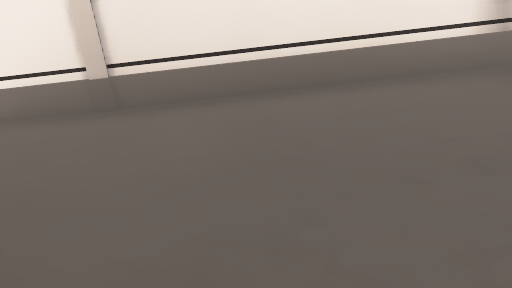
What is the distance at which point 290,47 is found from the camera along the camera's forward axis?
44.1 cm

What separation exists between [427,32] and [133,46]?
28.6 cm

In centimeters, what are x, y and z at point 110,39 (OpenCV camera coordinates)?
(-14.1, -10.1, 43.7)

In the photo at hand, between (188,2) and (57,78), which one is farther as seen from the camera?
(57,78)

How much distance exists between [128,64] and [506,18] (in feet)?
1.210

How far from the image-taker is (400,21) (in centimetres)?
43.2

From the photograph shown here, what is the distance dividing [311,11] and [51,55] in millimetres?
257

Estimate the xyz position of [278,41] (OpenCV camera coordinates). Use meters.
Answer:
(0.022, -0.100, 0.439)

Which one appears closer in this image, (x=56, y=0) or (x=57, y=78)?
(x=56, y=0)

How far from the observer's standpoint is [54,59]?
1.458 ft

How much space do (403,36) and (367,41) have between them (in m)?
0.035

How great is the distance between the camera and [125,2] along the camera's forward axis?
0.424 meters

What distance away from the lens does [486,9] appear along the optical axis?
428 mm

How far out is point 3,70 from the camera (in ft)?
1.471

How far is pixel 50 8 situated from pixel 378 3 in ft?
1.017

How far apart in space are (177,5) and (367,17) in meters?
0.181

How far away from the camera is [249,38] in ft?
1.435

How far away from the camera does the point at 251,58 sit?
17.51 inches

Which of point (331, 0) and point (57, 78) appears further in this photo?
point (57, 78)

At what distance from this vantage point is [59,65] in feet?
1.465

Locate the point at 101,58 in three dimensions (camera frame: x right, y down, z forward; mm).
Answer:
(-151, -83, 439)
